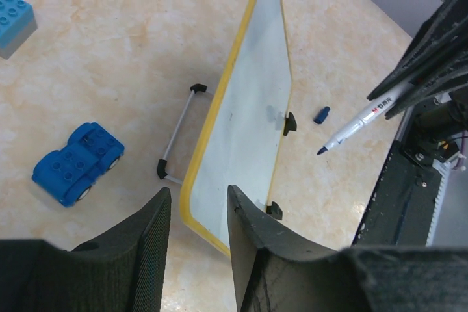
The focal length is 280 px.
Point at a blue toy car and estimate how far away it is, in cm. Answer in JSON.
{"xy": [69, 169], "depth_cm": 29.5}
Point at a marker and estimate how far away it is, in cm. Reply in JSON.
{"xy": [383, 103], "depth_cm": 18.6}
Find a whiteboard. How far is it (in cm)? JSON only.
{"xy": [233, 159], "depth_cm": 24.7}
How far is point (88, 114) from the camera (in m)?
0.359
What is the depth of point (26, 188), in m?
0.309
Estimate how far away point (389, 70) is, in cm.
60.5
